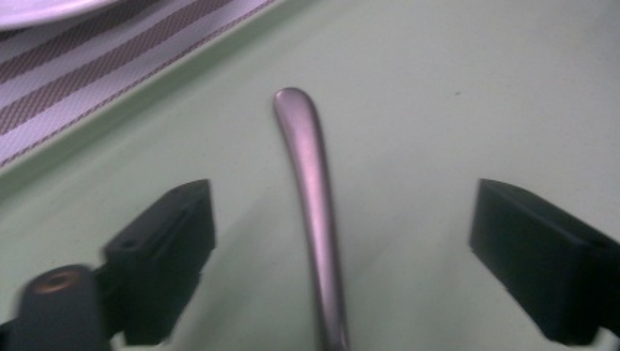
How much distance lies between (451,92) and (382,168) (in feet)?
0.195

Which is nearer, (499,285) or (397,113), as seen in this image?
(499,285)

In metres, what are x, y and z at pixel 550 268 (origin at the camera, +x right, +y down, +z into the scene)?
(0.050, 0.019, 0.065)

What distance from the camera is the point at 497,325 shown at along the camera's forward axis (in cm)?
12.4

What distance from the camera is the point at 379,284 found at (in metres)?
0.124

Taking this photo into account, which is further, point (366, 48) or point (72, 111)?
point (366, 48)

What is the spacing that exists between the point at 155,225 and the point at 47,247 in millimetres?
78

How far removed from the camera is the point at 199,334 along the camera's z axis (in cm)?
11.1

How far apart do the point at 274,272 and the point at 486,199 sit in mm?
77

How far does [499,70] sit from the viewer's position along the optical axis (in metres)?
0.172

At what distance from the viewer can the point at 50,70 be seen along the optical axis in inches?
5.61

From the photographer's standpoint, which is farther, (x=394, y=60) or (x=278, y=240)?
(x=394, y=60)

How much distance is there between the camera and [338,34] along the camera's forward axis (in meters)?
0.165

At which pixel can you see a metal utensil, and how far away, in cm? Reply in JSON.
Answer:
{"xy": [310, 168], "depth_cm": 13.7}

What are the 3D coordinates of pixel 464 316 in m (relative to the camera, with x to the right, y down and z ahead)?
(0.061, 0.055, 0.124)

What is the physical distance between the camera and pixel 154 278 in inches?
2.47

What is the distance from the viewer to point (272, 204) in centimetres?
13.0

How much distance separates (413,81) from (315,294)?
0.373 ft
